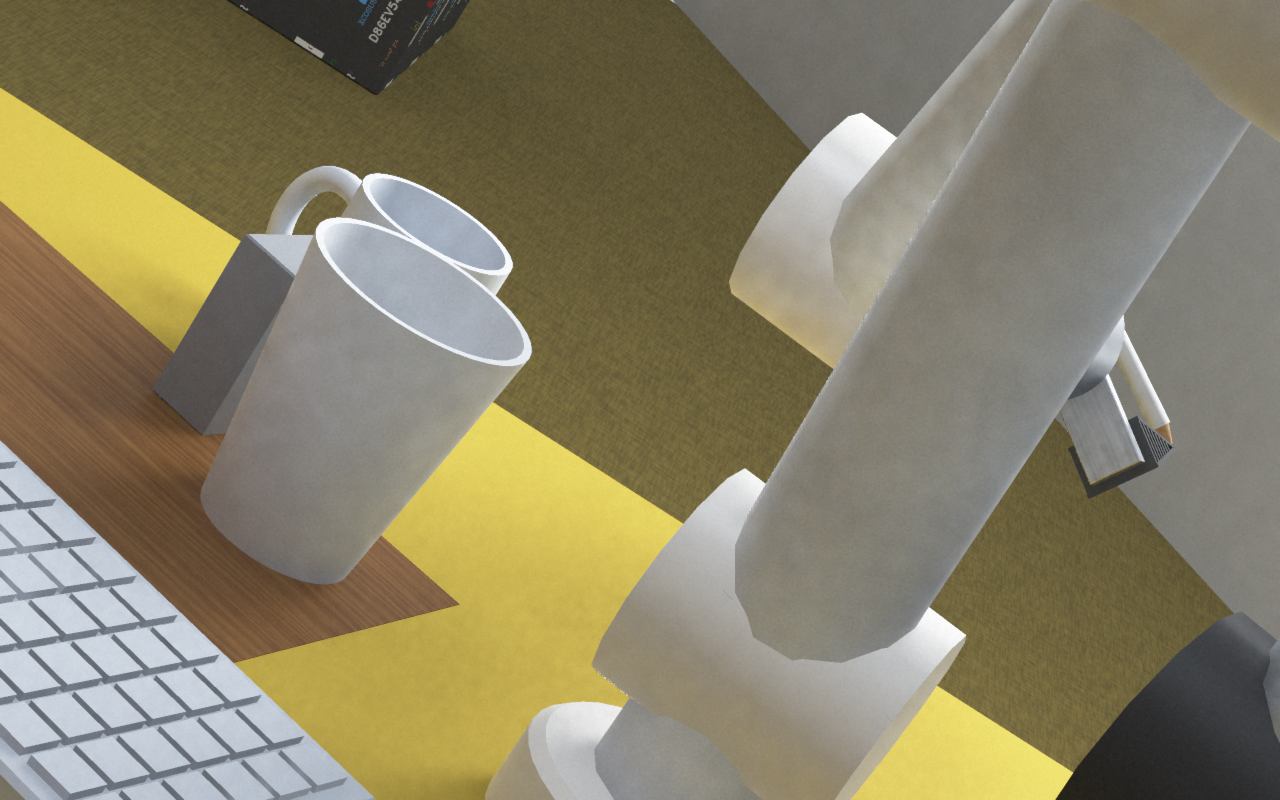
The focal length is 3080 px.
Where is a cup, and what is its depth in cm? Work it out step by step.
Position in the image: (356, 399)
Edge pixels: (295, 578), (439, 255)
Size in pixels = sqrt((439 - 295)^2 + (578 - 255)^2) = 354 px
Physical size: about 12.4 cm
Distance = focal length * physical size / size in pixels = 3080 * 12.4 / 354 = 107.9 cm
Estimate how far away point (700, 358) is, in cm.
383.3
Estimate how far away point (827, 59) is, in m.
5.110
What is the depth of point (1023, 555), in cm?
388.8
